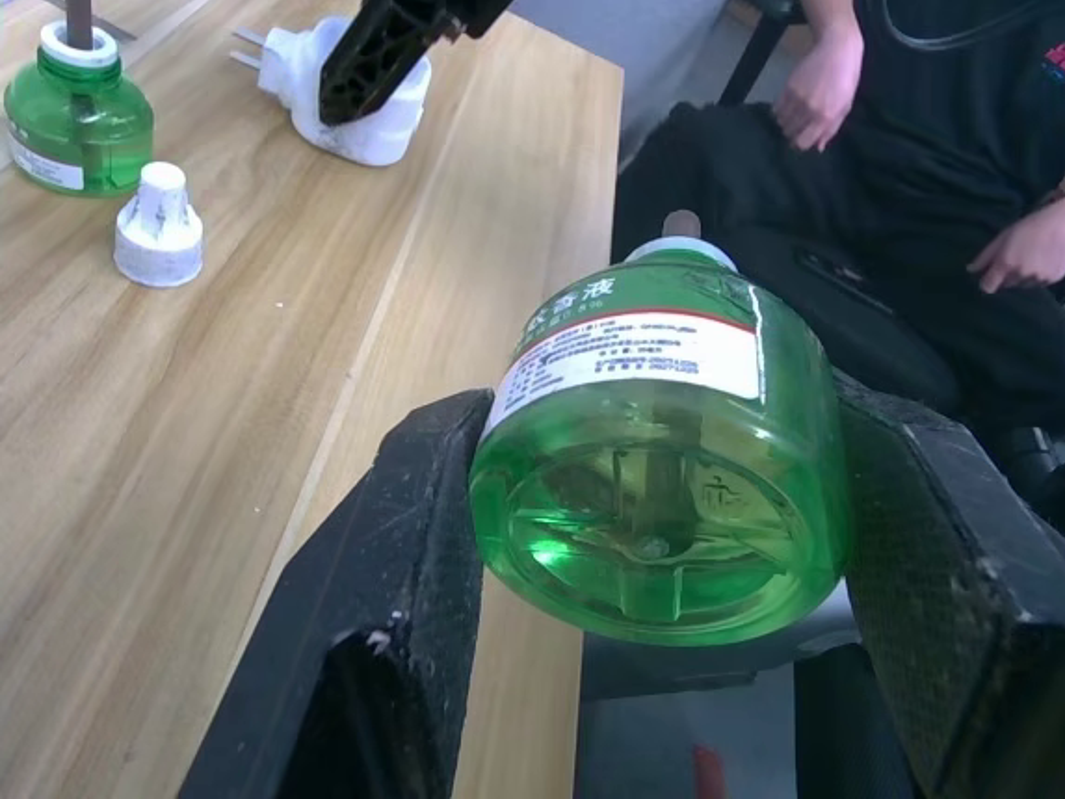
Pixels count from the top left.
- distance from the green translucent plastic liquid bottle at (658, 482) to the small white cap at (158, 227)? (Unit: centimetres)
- 23.6 cm
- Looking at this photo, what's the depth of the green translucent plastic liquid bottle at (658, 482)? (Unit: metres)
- 0.077 m
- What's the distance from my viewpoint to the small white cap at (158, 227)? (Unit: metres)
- 0.248 m
